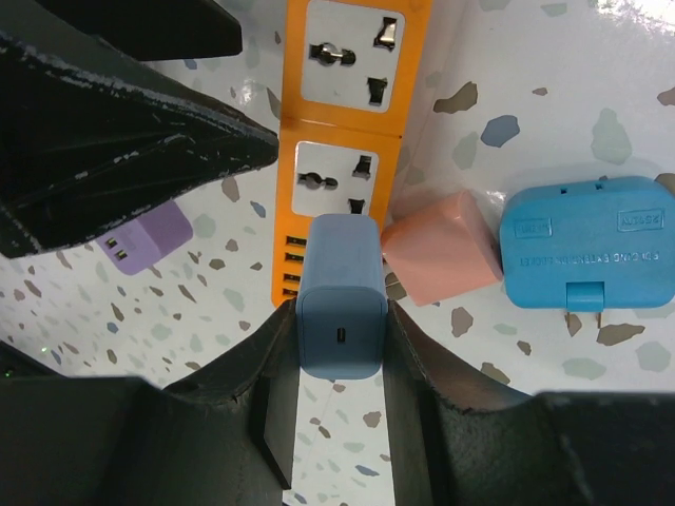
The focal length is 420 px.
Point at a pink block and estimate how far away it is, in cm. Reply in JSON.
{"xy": [441, 252], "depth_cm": 18.2}
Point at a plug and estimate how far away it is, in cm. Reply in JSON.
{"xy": [137, 245], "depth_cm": 25.2}
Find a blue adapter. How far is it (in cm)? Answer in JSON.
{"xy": [589, 247], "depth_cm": 16.7}
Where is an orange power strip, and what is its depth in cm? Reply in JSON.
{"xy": [381, 31], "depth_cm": 14.2}
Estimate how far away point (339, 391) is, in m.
0.297
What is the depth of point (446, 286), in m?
0.190
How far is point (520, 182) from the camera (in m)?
0.181
